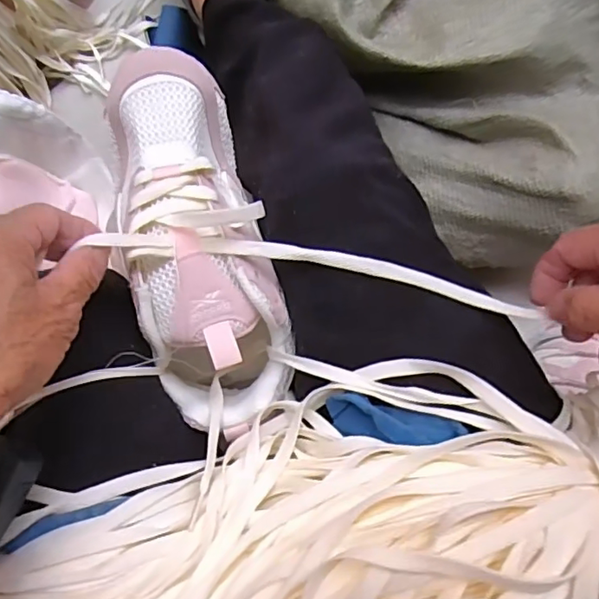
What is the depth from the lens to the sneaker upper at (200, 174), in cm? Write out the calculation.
Opposite edges: (135, 52), (247, 429)
Physical span parallel to the image plane ≈ 23.0 cm
Span in the image = √((247 − 135)² + (429 − 52)²) = 393 px
Focal length ≈ 570 px
Distance = focal length × physical span ÷ span in the image = 570 × 23.0 ÷ 393 = 33.4 cm
